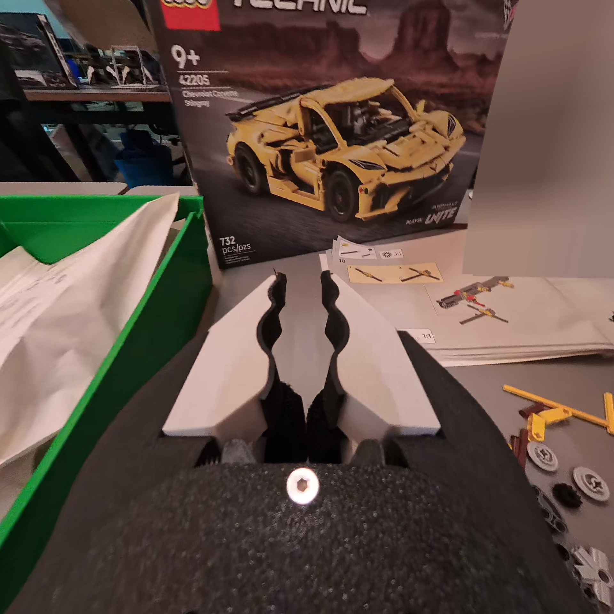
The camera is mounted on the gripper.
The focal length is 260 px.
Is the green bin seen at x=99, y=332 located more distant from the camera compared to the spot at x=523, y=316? no
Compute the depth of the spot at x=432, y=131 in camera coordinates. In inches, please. 12.3 inches
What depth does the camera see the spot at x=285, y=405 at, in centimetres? 20.6 centimetres
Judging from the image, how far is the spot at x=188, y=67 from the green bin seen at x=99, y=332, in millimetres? 221 millimetres
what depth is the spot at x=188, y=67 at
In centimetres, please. 20.8 centimetres
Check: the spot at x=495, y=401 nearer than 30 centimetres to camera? yes
